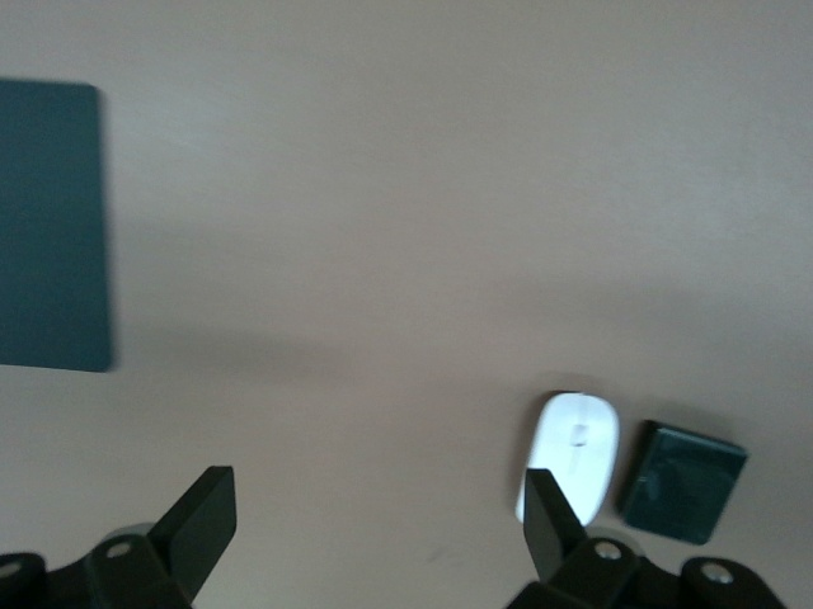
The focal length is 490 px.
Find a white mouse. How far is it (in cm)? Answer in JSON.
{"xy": [574, 444], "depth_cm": 35.3}
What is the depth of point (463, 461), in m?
0.384
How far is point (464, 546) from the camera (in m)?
0.398
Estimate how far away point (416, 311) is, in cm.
36.2
